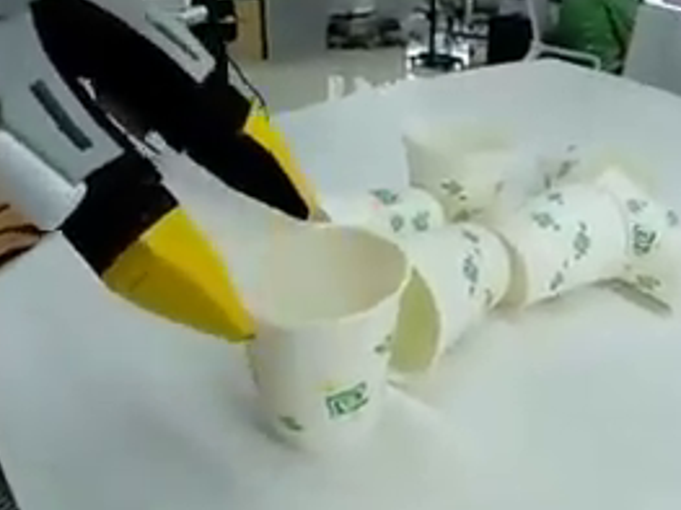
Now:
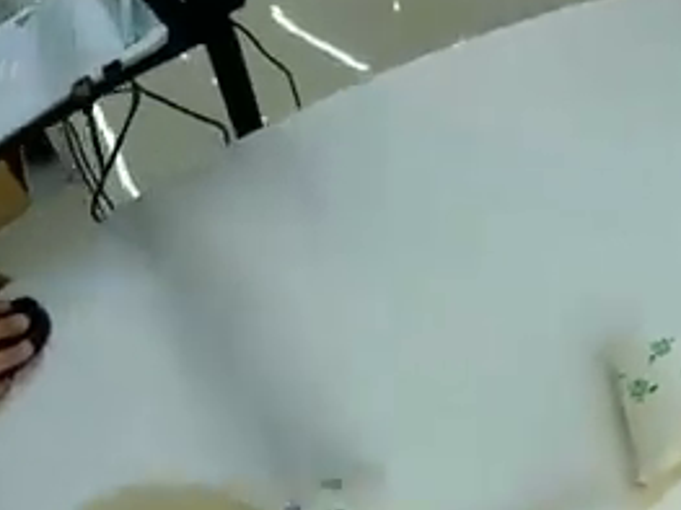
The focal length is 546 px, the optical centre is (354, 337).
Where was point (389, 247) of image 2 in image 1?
[365, 159]
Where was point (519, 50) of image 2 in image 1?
[435, 87]
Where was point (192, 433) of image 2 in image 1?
[228, 242]
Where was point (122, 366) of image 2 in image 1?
hidden
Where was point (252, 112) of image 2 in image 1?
hidden
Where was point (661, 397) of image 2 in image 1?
[585, 161]
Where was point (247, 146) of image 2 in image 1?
hidden
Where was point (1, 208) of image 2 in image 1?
out of view
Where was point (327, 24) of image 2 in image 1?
hidden
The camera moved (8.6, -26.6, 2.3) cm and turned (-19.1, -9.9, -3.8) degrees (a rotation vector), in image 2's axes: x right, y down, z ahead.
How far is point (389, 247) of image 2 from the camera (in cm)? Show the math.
In image 1: (365, 159)
Lens distortion: too large to triangulate
Depth by eye ≈ 40.4 cm
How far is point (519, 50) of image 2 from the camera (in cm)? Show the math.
In image 1: (435, 87)
Lens distortion: too large to triangulate
Depth by eye ≈ 54.9 cm
